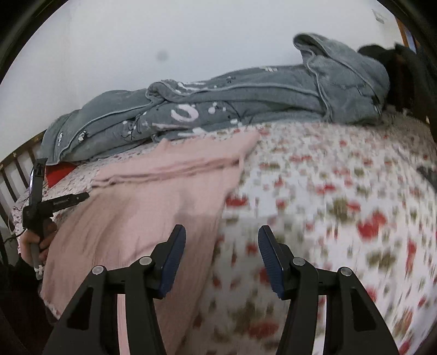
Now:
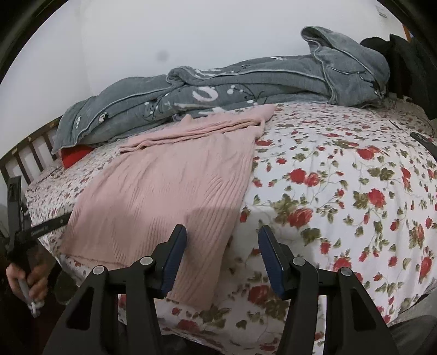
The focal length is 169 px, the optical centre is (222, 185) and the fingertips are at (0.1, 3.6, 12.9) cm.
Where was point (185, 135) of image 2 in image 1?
[153, 173]
